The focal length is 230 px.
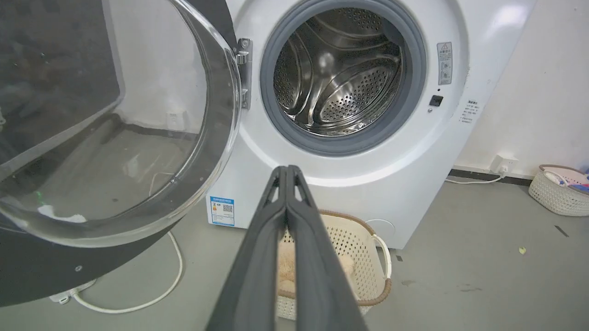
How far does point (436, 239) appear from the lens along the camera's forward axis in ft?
2.57

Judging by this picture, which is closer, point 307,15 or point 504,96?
point 307,15

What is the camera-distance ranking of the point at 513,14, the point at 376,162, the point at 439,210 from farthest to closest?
the point at 439,210 → the point at 376,162 → the point at 513,14

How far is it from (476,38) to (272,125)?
429mm

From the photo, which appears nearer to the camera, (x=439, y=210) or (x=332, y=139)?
(x=332, y=139)

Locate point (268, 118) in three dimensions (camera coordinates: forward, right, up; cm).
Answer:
(52.0, -5.8, 9.3)

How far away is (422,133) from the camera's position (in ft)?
1.67

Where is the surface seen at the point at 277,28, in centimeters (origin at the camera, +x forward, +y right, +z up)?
(42.8, -2.9, 25.2)

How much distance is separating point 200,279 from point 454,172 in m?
1.24

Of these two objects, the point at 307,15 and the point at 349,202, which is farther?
the point at 349,202

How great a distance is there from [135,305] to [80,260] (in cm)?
33.5

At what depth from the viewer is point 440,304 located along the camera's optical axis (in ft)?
1.92

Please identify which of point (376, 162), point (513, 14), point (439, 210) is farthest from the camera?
point (439, 210)

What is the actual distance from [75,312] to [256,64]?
0.68 m

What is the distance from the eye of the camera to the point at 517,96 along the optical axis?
94.3 centimetres

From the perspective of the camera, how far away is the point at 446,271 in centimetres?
67.7

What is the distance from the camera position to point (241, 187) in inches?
23.72

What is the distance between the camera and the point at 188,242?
2.145ft

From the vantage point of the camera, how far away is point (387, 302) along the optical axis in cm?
57.8

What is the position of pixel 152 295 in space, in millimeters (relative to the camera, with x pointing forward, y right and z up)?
(521, -335, -324)

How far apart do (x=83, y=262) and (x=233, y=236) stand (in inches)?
17.43

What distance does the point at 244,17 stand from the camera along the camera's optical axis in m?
0.42

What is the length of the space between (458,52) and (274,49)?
356mm
